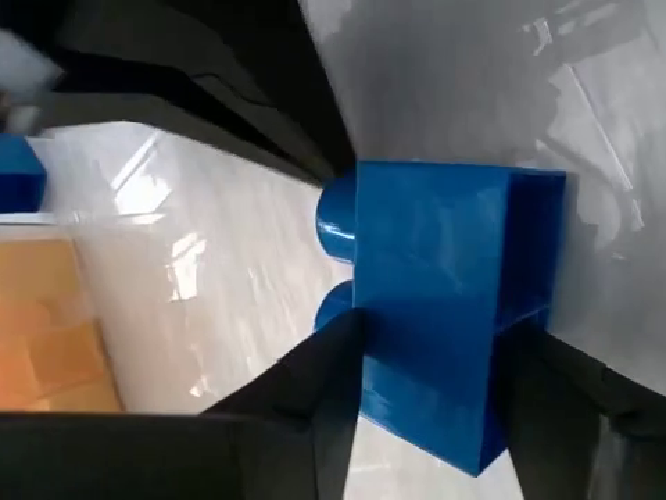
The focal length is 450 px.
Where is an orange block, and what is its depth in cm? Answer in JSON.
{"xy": [65, 349], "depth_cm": 23.5}
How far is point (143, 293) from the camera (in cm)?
21.5
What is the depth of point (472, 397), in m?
0.091
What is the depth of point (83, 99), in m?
0.098
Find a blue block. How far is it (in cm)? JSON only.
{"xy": [457, 231], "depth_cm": 8.9}
